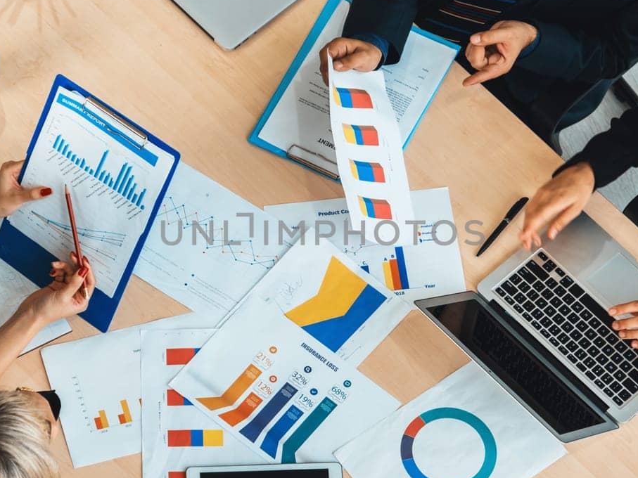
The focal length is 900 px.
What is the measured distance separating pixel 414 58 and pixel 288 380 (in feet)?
2.11

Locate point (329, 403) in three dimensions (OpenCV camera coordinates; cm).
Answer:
(2, 27, 147)

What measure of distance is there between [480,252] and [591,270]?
0.64 feet

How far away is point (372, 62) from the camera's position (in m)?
1.56

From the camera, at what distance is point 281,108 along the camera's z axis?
1.60 meters

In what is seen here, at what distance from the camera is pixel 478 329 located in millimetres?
1512

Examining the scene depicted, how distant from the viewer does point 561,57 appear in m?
1.73

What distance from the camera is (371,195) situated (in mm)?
1487

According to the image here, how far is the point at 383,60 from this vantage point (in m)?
1.62

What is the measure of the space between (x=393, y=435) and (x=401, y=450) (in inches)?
1.0

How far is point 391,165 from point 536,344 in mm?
387

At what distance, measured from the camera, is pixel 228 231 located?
1538 mm

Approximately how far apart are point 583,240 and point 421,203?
290mm

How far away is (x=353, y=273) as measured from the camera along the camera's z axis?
1.54 metres

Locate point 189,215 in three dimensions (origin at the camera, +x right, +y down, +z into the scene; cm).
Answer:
(-22, -4, 154)

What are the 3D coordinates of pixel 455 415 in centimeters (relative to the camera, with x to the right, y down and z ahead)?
(22, 29, 148)

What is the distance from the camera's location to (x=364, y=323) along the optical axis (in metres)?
1.51

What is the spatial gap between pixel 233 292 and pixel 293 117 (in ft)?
1.09
